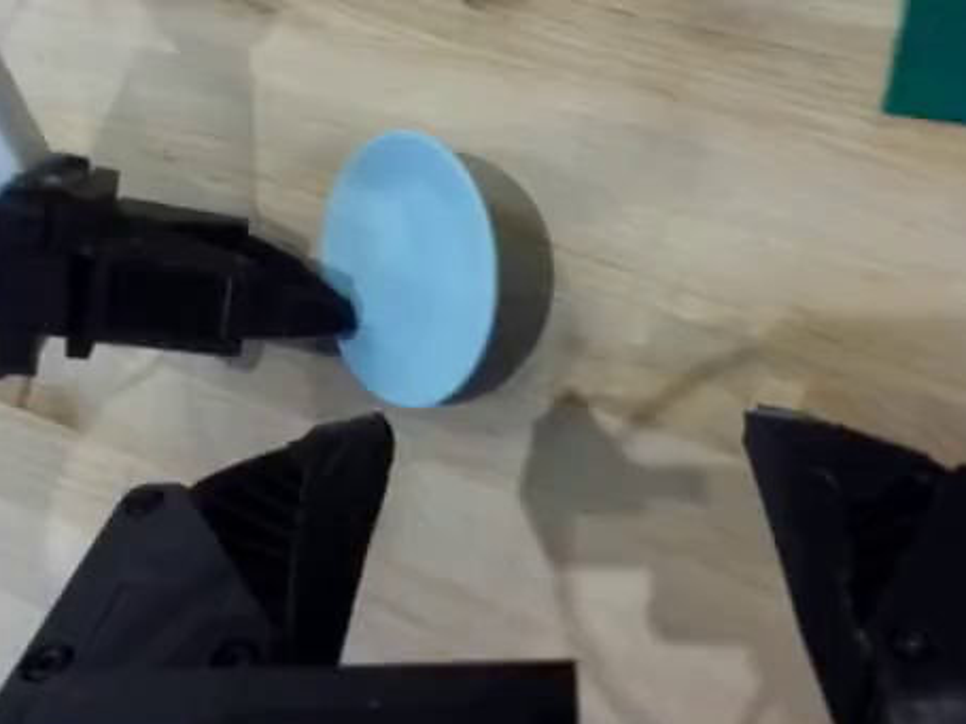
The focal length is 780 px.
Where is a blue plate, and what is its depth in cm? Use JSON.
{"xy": [410, 247], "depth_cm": 33.1}
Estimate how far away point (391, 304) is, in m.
0.339
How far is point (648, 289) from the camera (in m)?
0.331
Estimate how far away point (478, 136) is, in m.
0.353
